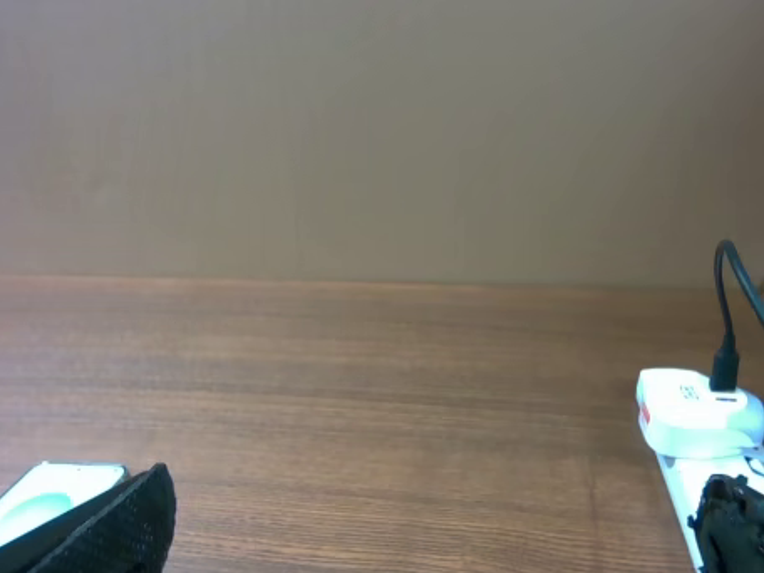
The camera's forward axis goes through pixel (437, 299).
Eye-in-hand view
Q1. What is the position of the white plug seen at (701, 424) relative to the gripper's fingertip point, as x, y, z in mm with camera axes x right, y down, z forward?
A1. (160, 40, 232)

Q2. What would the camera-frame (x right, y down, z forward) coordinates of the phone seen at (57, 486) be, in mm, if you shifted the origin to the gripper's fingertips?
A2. (-242, 84, 249)

